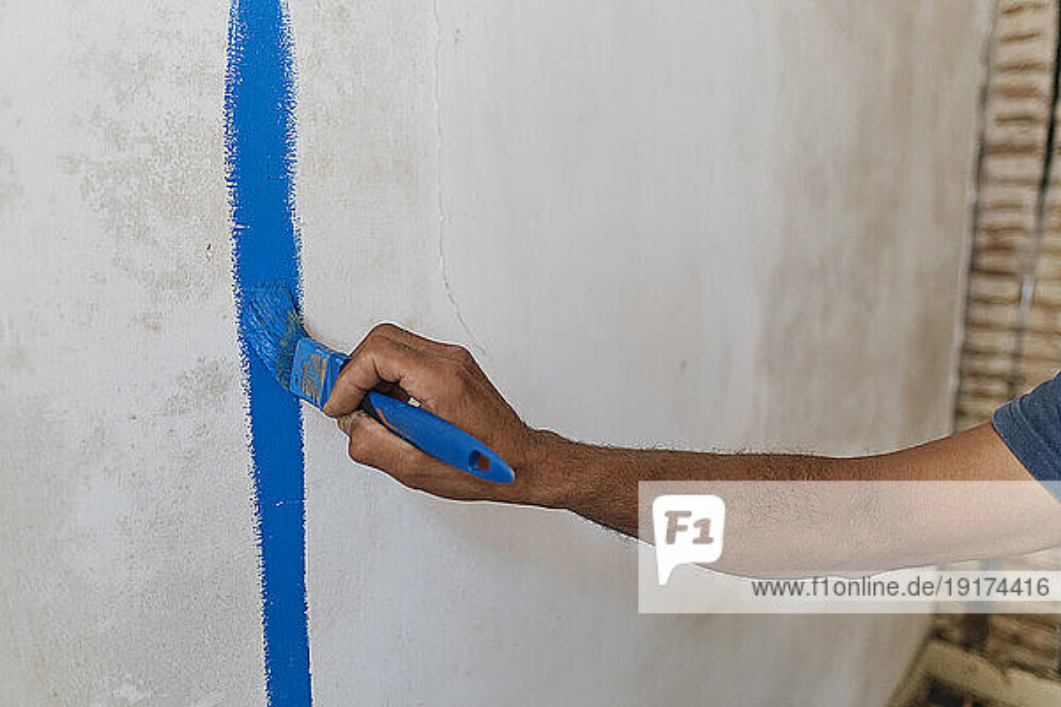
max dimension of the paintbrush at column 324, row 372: 21 centimeters
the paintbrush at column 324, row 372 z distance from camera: 96 centimeters
